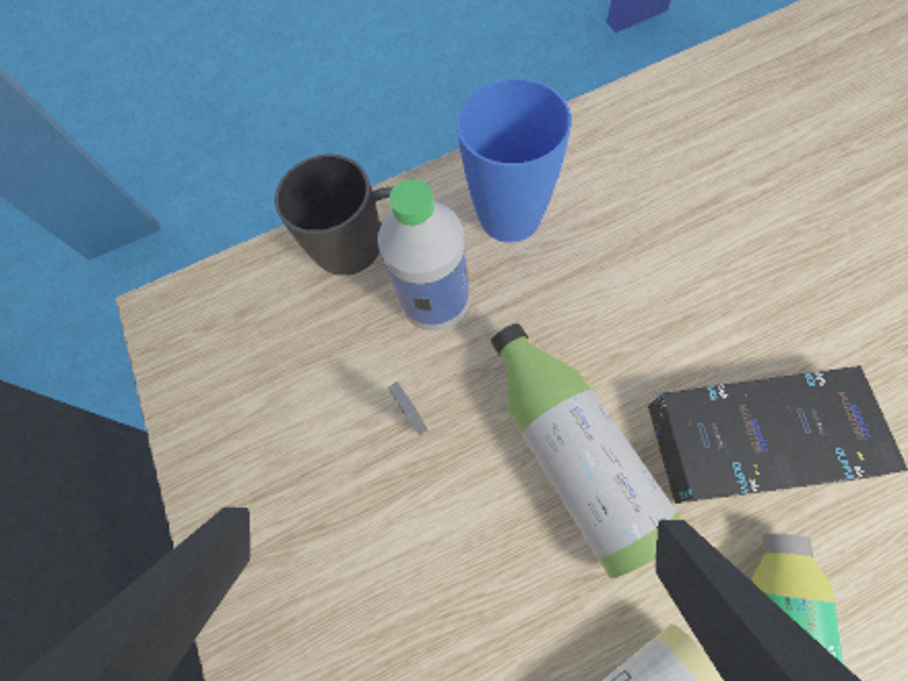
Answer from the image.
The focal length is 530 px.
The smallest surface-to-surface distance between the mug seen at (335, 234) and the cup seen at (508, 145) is 5 centimeters.
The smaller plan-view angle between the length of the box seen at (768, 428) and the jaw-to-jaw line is 8°.
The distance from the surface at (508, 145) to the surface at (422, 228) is 18 centimeters.
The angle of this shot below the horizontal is 68°.
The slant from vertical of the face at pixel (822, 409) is 90°.
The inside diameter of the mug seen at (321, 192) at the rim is 8 centimeters.
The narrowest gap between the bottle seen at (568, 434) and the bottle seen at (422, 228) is 5 centimeters.
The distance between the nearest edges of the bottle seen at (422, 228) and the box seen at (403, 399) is 7 centimeters.
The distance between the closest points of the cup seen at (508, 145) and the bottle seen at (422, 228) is 4 centimeters.
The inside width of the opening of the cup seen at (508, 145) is 9 centimeters.
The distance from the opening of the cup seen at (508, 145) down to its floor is 13 centimeters.
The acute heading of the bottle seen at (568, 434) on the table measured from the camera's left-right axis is 61°.
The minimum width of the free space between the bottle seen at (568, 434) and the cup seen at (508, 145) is 10 centimeters.
